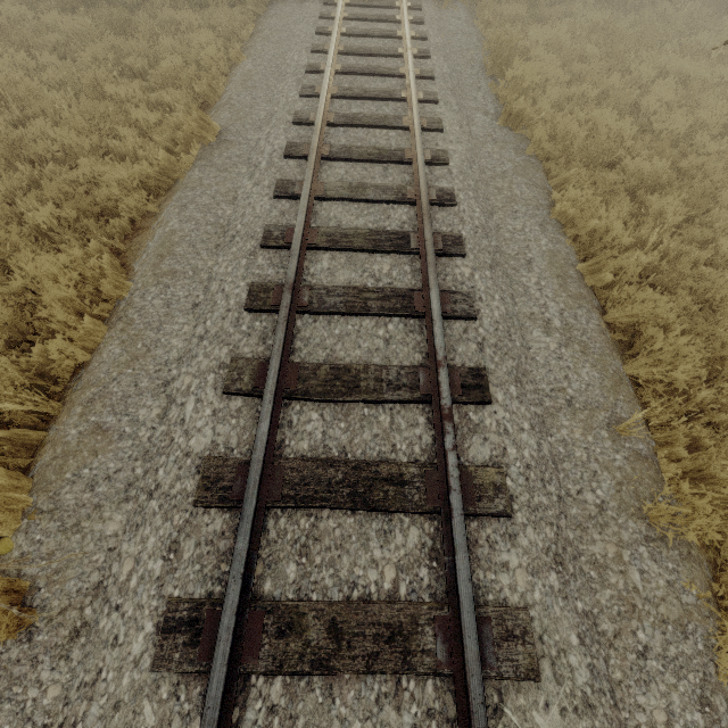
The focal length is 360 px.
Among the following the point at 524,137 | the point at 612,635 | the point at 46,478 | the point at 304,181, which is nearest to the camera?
the point at 612,635

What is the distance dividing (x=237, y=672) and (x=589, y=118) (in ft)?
30.7

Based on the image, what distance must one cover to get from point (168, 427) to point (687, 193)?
25.6 feet

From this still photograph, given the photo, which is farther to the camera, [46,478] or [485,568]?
[46,478]

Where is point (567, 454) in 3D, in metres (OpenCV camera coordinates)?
(1.87, 0.83, 3.35)

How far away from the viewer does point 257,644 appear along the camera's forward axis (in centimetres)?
238

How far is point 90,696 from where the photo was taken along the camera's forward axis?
2.30m

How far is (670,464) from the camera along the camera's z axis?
11.2 ft

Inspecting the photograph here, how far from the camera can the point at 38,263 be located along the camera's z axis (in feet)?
14.1

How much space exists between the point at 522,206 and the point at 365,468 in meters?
4.52

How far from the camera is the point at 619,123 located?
21.4 ft

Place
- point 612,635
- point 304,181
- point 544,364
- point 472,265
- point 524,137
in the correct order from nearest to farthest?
1. point 612,635
2. point 544,364
3. point 472,265
4. point 304,181
5. point 524,137

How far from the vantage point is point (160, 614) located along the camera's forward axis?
8.18ft

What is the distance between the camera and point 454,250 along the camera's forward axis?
175 inches

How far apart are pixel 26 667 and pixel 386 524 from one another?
2591mm

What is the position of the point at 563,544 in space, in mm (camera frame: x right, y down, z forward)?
(1581, 1428, 2883)

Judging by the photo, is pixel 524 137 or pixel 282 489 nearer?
pixel 282 489

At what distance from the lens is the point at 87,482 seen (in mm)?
3080

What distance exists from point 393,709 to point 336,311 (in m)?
3.20

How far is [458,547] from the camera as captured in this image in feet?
8.42

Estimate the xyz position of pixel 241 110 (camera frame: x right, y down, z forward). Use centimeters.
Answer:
(-219, -453, 651)

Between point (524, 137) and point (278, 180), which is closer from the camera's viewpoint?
point (278, 180)

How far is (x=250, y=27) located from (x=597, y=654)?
12.5m
